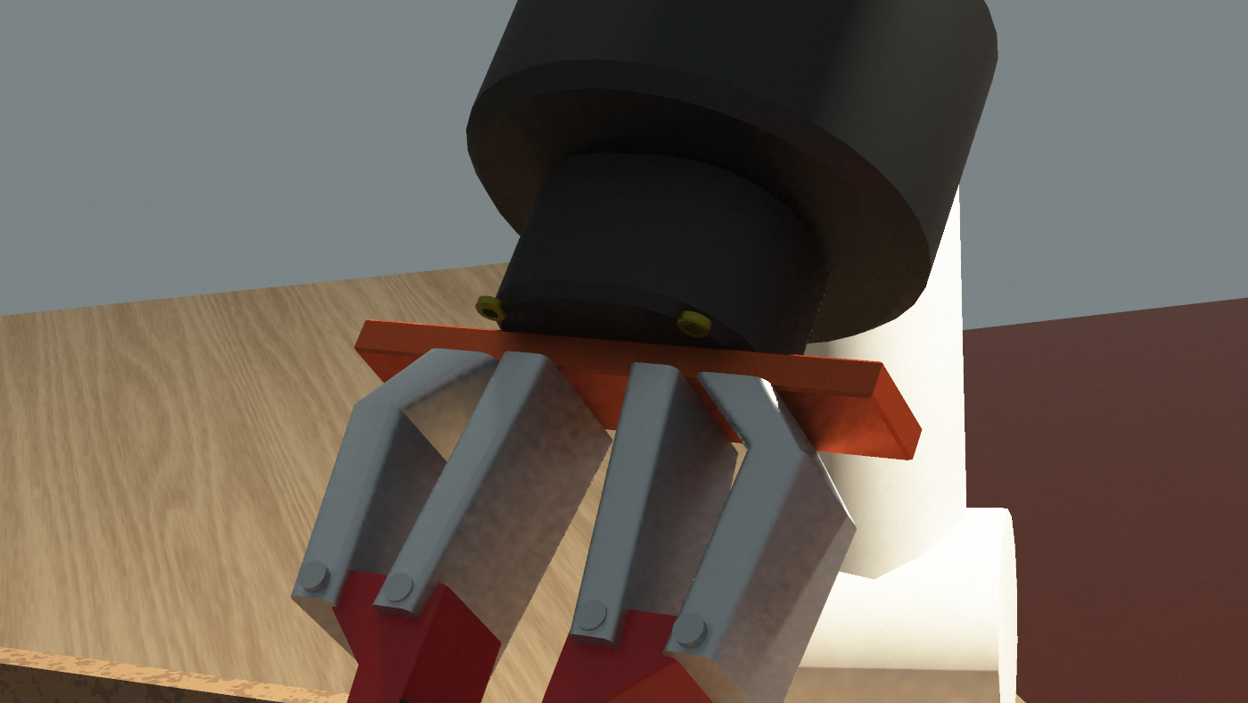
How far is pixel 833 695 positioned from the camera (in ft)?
2.562

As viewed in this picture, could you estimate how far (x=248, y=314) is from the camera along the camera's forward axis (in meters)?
1.954

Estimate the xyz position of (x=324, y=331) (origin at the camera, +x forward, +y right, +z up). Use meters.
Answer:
(1.884, -0.212, 0.014)

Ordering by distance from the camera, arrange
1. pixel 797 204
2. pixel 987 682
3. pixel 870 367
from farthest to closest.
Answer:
pixel 987 682, pixel 797 204, pixel 870 367

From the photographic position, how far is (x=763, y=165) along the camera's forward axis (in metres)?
0.386

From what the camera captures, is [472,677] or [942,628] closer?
[472,677]

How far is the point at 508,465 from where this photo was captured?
0.386 m

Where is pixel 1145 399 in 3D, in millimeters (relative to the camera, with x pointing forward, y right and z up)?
(4895, 958, -88)

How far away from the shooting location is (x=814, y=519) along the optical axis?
368mm

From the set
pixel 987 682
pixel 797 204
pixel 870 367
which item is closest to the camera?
pixel 870 367

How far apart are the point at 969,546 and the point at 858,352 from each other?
0.219 feet

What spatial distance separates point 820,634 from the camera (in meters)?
0.777

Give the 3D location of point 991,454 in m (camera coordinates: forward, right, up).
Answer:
(4.601, 0.636, -0.178)

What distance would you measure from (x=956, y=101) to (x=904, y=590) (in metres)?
0.391

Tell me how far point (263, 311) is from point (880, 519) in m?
1.235

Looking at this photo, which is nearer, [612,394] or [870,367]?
[870,367]

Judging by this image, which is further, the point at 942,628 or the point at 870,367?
the point at 942,628

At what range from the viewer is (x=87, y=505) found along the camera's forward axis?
1489 millimetres

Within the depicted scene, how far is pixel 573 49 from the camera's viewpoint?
385 millimetres

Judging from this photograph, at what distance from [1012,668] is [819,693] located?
0.069 meters

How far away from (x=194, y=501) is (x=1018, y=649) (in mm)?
2338

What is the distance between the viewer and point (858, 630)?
2.542 feet

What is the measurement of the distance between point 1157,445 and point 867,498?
3.914m
